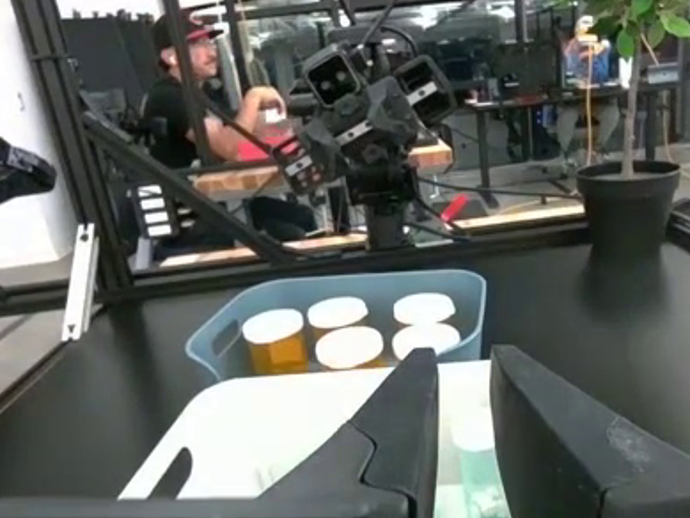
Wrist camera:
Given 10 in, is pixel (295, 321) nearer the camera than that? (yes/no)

no

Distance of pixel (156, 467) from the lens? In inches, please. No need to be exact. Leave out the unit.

11

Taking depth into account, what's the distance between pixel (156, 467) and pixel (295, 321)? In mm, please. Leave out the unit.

181

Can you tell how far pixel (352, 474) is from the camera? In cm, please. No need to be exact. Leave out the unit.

6

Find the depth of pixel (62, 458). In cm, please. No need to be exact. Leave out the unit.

45

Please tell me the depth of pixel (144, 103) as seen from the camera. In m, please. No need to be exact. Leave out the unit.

2.08

